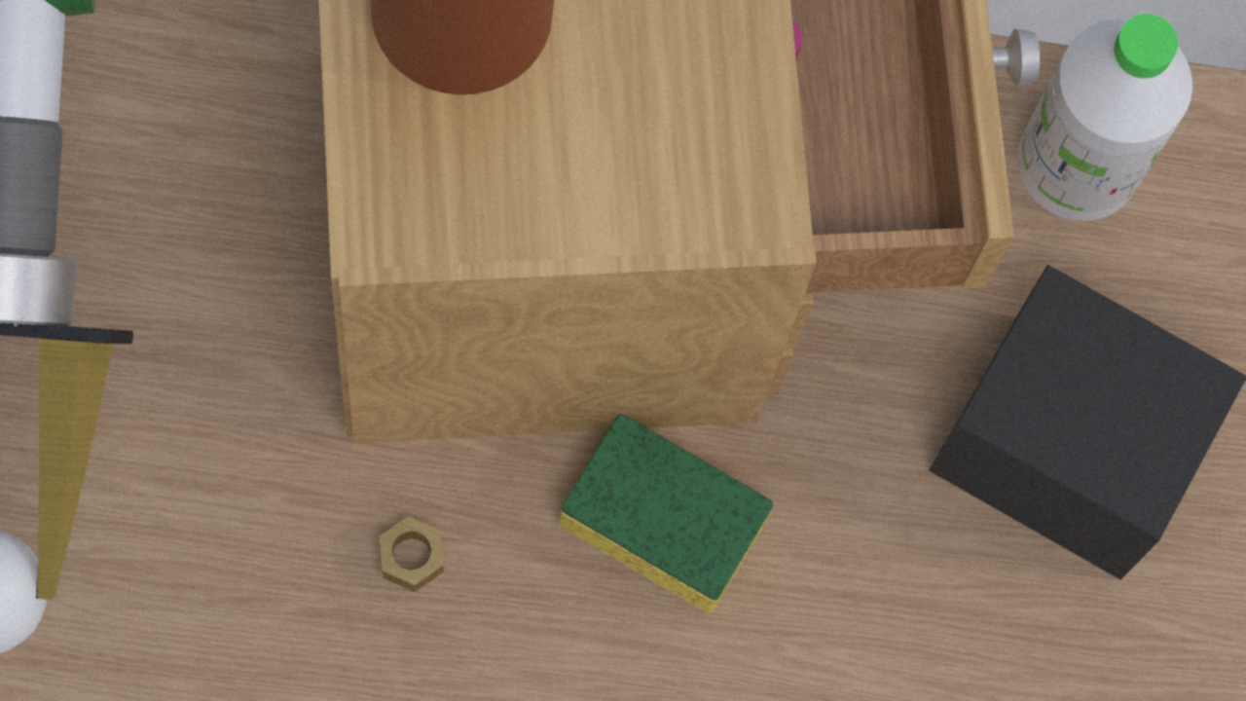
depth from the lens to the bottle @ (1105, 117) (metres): 1.54
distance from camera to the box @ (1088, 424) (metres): 1.53
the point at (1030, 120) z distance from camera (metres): 1.65
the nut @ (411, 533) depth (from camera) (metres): 1.58
